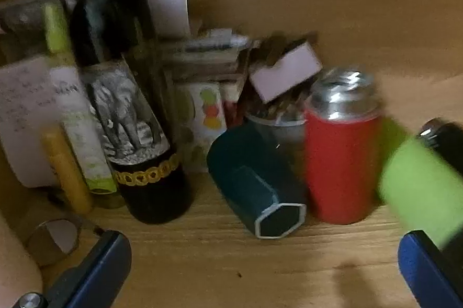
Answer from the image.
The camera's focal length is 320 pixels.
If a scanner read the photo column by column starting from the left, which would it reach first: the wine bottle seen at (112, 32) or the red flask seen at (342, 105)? the wine bottle
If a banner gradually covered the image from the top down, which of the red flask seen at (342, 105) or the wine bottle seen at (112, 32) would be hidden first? the wine bottle
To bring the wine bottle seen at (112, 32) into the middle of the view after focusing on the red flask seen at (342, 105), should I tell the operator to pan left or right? left
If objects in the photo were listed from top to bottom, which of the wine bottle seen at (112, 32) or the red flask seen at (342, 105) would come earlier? the wine bottle
